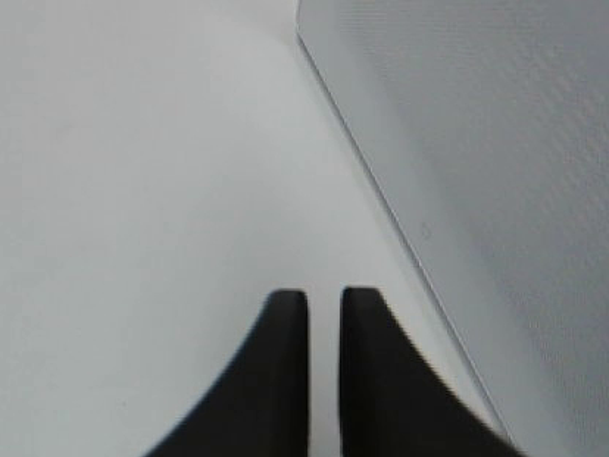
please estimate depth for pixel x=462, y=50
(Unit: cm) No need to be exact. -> 29 cm
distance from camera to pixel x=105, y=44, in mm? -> 455 mm
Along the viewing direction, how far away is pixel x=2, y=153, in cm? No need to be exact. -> 41 cm
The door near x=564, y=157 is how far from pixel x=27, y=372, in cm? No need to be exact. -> 27 cm
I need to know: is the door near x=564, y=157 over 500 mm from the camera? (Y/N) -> N
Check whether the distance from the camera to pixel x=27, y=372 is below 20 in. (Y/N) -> Y
